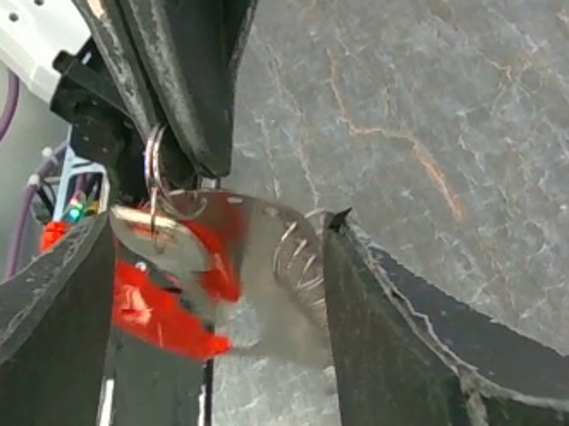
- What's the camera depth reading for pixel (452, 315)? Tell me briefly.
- From the lens, pixel (452, 315) is about 96 mm away.
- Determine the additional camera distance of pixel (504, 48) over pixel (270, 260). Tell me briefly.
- Depth-wise, pixel (504, 48) exceeds pixel (270, 260) by 390 mm.
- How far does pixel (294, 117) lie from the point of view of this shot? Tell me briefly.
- Pixel (294, 117) is at a depth of 571 mm.
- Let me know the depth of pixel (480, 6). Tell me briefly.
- The z-distance from the camera to pixel (480, 6) is 598 mm.
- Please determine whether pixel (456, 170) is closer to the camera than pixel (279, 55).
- Yes
